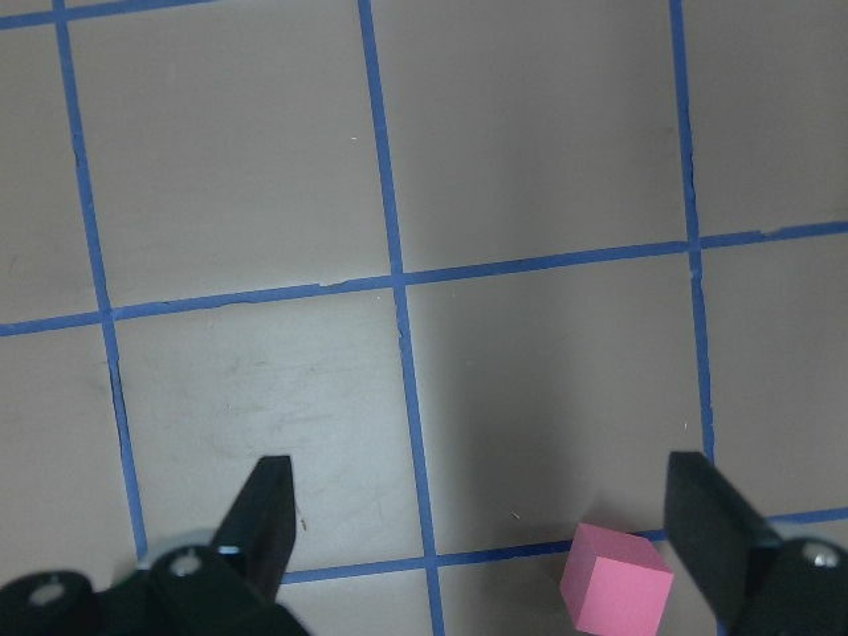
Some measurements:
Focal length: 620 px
- For alignment with the pink cube at [616, 577], would you move the gripper left or right?
= right
- What's the approach-axis offset to the pink cube at [616, 577] from the fingertips in cm? Number only.
= 25.9
- What's the vertical misalignment between the gripper heading and the pink cube at [616, 577], seen in the wrist cam in cm?
= down 21.0
